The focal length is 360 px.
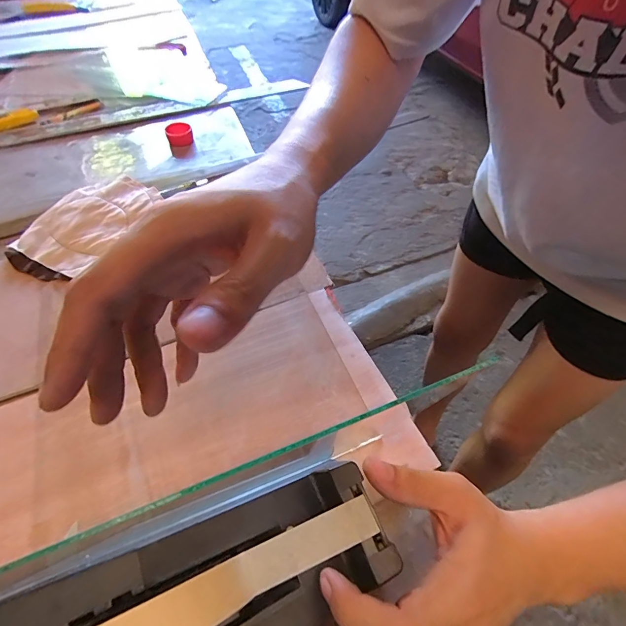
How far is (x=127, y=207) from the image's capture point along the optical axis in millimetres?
445

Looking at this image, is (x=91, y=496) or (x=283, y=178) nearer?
(x=283, y=178)

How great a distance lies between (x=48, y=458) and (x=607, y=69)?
0.460m

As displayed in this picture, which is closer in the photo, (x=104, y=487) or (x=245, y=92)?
(x=104, y=487)

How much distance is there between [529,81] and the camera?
257mm

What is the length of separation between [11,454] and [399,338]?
1.104m

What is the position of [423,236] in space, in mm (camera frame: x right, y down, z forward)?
(471, -328, 1559)

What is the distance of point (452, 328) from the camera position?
0.667m

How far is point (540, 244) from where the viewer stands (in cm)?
35.6

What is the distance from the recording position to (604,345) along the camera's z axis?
0.465m

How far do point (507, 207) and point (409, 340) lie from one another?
887mm

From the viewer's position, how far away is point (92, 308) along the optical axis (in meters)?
0.136

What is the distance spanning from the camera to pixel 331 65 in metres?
0.296

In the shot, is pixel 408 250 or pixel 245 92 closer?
pixel 408 250

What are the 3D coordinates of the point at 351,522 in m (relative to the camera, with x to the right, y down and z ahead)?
(0.019, 0.104, 0.182)

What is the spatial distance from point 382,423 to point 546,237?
23.2 centimetres

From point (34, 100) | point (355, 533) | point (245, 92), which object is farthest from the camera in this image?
point (245, 92)

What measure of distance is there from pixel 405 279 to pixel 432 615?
132.0 cm

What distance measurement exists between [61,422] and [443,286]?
4.141 feet

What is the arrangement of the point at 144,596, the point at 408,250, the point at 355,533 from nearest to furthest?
1. the point at 144,596
2. the point at 355,533
3. the point at 408,250

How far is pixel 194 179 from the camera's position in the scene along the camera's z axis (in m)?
0.490

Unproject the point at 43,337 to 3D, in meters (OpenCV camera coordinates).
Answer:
(-0.252, 0.023, 0.341)

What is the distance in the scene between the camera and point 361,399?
315mm
